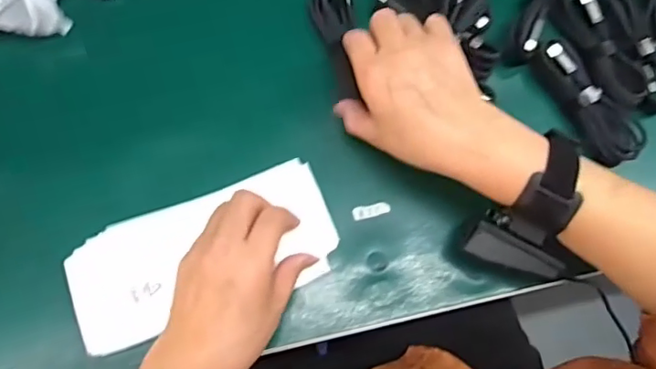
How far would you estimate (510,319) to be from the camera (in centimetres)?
54.5

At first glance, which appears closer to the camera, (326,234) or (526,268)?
(526,268)

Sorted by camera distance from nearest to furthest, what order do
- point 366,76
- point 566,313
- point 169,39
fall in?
1. point 366,76
2. point 169,39
3. point 566,313

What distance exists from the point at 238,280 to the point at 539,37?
0.308 m

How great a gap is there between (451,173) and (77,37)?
362 mm

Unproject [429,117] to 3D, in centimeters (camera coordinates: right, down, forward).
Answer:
(6.9, -4.5, 37.8)

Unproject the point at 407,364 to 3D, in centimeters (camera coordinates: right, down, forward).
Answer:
(6.4, 14.4, 44.8)

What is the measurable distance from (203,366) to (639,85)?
0.391m

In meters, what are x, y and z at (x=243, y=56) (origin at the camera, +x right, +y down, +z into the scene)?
(-0.091, -0.139, 0.607)

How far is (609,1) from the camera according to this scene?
1.496 feet

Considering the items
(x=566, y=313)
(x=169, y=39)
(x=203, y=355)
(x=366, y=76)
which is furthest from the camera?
(x=566, y=313)

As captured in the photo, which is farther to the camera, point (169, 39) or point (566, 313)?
point (566, 313)

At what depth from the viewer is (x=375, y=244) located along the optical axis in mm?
432

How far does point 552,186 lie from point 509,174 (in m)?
0.027

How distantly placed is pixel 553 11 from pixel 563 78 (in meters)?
0.066

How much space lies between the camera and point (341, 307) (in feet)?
1.379

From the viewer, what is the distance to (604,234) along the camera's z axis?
36.7 cm

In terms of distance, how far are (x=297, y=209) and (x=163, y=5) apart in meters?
0.275

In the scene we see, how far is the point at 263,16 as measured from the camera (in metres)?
0.606

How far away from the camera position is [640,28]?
1.486 feet

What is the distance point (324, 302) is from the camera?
0.420 meters

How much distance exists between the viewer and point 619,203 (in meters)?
0.362

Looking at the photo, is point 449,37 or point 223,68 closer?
point 449,37
